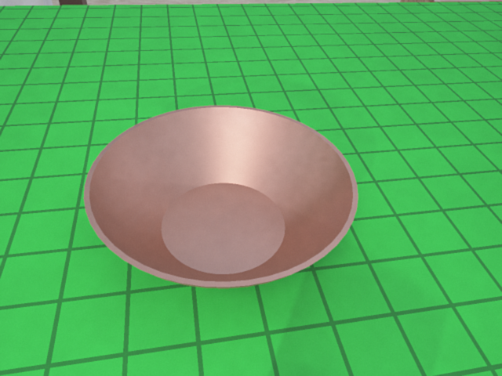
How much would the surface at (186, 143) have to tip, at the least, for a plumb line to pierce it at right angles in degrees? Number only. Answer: 50
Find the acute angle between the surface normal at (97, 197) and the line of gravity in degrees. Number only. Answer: 59
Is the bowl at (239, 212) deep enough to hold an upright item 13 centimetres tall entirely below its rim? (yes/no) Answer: No.
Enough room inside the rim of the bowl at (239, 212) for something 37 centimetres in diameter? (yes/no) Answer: No.
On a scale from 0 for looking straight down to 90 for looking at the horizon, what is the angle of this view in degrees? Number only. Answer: 48
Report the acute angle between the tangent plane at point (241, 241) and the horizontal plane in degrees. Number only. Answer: 0
